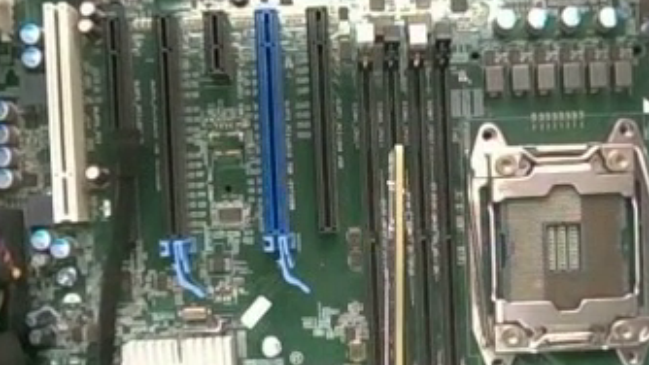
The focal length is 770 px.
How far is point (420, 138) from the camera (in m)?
0.31
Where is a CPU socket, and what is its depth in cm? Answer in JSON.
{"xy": [564, 257], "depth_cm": 31.3}
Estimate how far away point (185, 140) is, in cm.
31.3
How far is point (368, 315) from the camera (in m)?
0.32
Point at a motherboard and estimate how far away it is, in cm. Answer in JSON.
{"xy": [494, 43], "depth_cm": 31.2}
